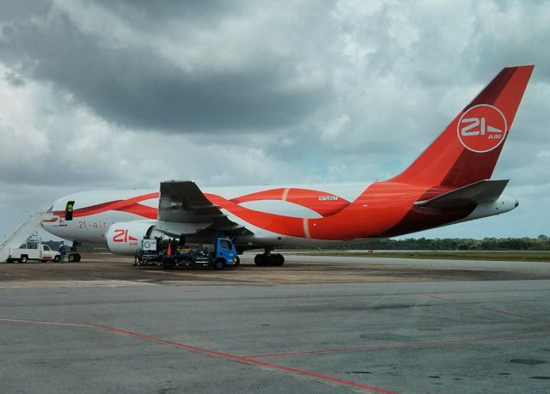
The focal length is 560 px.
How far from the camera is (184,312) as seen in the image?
1077cm

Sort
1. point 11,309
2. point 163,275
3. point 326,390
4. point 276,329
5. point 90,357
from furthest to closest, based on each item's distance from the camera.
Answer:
point 163,275 > point 11,309 > point 276,329 > point 90,357 > point 326,390

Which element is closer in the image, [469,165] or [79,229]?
[469,165]

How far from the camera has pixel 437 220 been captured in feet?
90.1

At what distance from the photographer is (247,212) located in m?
32.3

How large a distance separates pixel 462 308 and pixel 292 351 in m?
5.99

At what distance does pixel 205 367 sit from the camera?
6141mm

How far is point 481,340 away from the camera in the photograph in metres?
8.03

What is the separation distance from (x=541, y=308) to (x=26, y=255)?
120 ft

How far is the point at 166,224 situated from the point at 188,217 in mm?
1440

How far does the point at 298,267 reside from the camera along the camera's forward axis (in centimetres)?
3200

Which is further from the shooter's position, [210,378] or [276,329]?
[276,329]

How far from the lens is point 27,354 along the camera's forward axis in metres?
6.74

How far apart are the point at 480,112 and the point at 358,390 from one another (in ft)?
78.6

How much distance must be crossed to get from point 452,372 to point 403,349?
4.18 feet

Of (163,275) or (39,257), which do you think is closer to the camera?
(163,275)

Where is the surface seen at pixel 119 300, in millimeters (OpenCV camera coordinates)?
(-3572, 2395, 12836)

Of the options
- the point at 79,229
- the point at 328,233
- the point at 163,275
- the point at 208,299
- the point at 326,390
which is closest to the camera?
the point at 326,390

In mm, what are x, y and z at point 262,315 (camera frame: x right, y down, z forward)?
(-233, 2221, 10438)

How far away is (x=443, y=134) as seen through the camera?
91.5 feet

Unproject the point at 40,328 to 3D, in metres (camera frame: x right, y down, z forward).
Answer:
(-3.69, 2.07, 8.78)

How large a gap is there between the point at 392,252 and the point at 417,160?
51.7 m

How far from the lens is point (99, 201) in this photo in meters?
37.0
